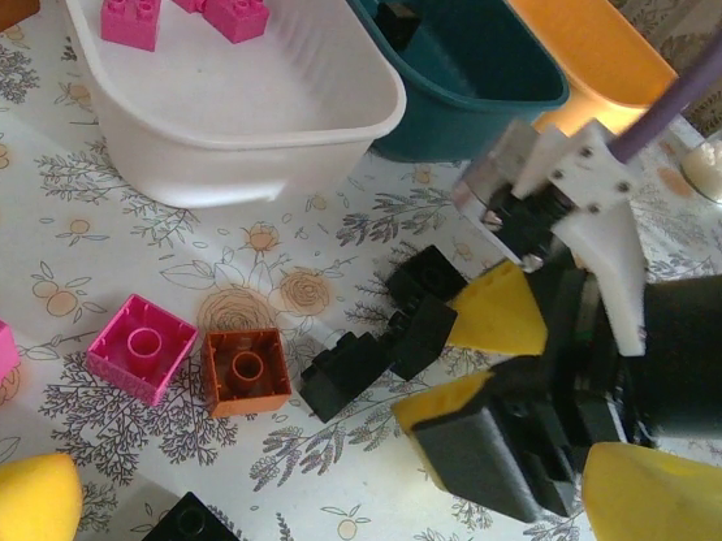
> To nudge the magenta lego near x=143, y=349 with the gripper, which way should the gripper head, left or right, from the camera's view?
Left.
> For someone facing the lens head-on, which arm, left or right, could reach the magenta lego near x=143, y=349 without crossing their body?
Right.
